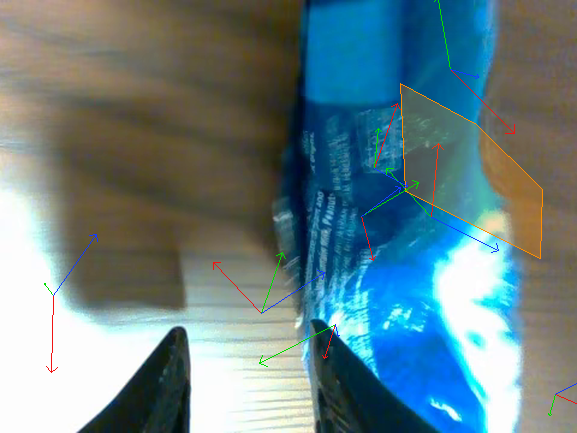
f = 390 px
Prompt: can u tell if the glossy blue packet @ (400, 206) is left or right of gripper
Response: right

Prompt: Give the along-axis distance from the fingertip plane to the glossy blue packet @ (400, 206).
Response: 2.6 centimetres

